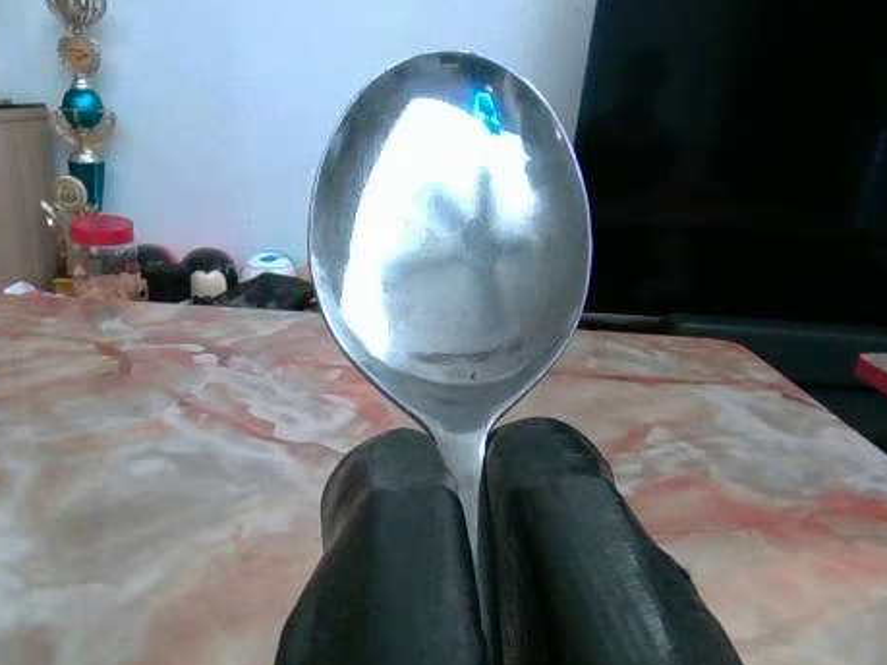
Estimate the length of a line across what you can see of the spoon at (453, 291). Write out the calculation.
Physical size: about 4.0 cm
Edge pixels: (310, 227), (567, 342)
Size in pixels = sqrt((567 - 310)^2 + (342 - 227)^2) = 282 px
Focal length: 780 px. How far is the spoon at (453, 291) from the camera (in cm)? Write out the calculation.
Depth = focal length * physical size / size in pixels = 780 * 4.0 / 282 = 11.1 cm
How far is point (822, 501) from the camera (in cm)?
47.5
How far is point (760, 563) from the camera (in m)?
0.406
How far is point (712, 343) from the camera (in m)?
0.804
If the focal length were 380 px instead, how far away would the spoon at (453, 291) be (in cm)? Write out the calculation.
Depth = focal length * physical size / size in pixels = 380 * 4.0 / 282 = 5.4 cm
